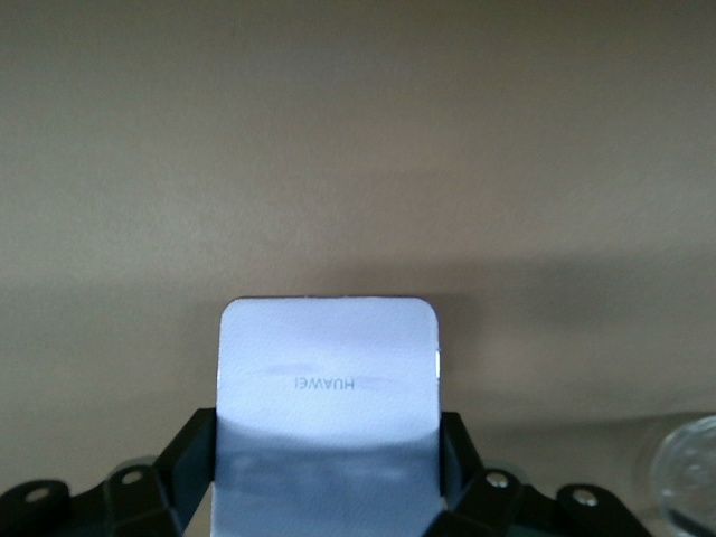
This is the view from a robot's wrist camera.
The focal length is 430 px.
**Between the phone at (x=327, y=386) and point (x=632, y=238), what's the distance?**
138 millimeters

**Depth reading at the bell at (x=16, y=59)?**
I can't spot any bell.

